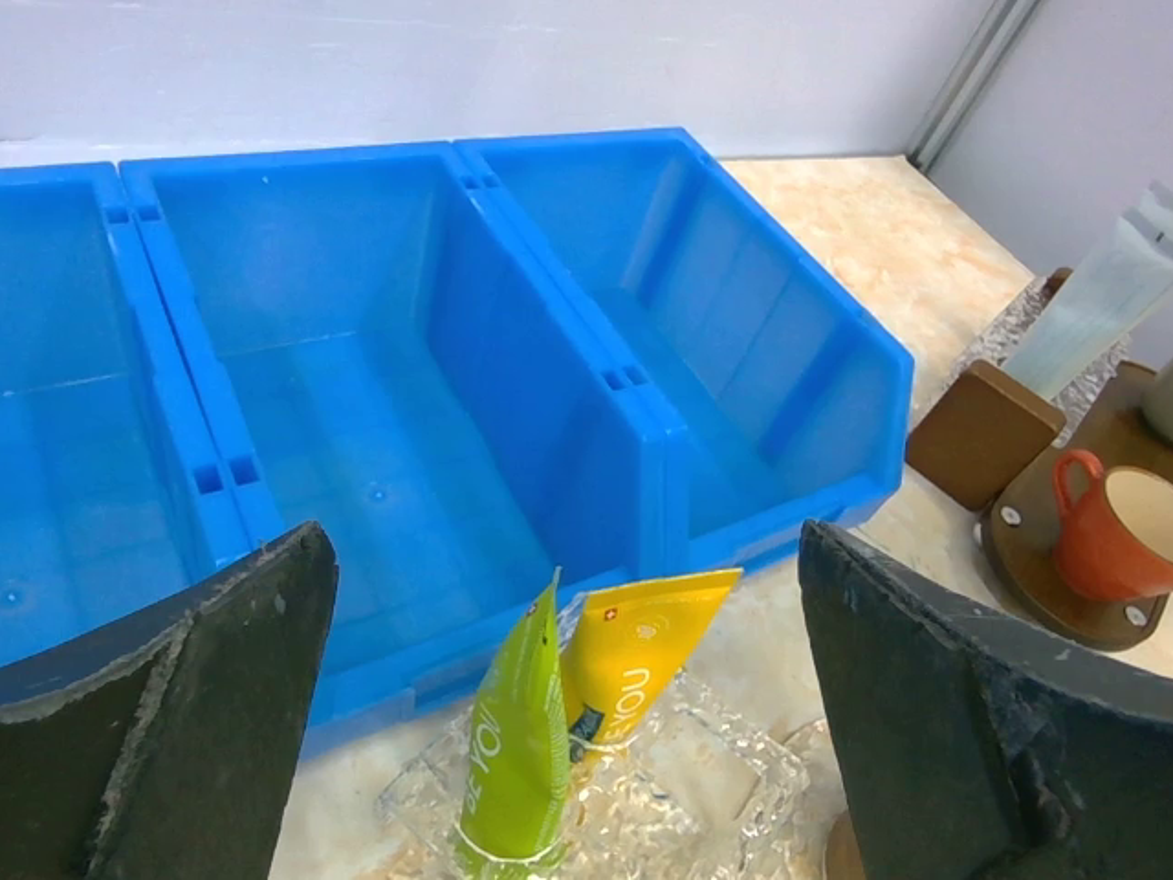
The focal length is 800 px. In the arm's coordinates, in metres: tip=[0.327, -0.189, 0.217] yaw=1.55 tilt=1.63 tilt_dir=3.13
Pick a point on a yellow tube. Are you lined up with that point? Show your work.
Yellow tube: at (642, 624)
Spot straight below the gripper: (500, 721)
Gap right in the picture ≈ 0.035 m
Gap up in the picture ≈ 0.026 m
Picture right, in the arm's axes = (cos(yaw), sin(yaw)) = (cos(1.55), sin(1.55)) = (0.021, 1.000)
Picture up, in the arm's axes = (-sin(yaw), cos(yaw)) = (-1.000, 0.021)
Move = gap right * picture right + gap up * picture up = 0.035 * (0.021, 1.000) + 0.026 * (-1.000, 0.021) = (-0.025, 0.036) m
New position = tip + move = (0.327, -0.189) + (-0.025, 0.036) = (0.302, -0.153) m
Length of the move = sqrt((-0.025)^2 + 0.036^2) = 0.044 m
Lined up (within 0.02 m)? 0.044 >= 0.02, so no
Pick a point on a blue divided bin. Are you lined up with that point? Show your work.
Blue divided bin: at (426, 411)
Spot straight below the gripper: (500, 721)
Gap right in the picture ≈ -0.035 m
Gap up in the picture ≈ 0.215 m
Picture right, in the arm's axes = (cos(yaw), sin(yaw)) = (cos(1.55), sin(1.55)) = (0.021, 1.000)
Picture up, in the arm's axes = (-sin(yaw), cos(yaw)) = (-1.000, 0.021)
Move = gap right * picture right + gap up * picture up = -0.035 * (0.021, 1.000) + 0.215 * (-1.000, 0.021) = (-0.216, -0.030) m
New position = tip + move = (0.327, -0.189) + (-0.216, -0.030) = (0.111, -0.219) m
Length of the move = sqrt((-0.216)^2 + (-0.030)^2) = 0.218 m
Lined up (within 0.02 m)? 0.218 >= 0.02, so no
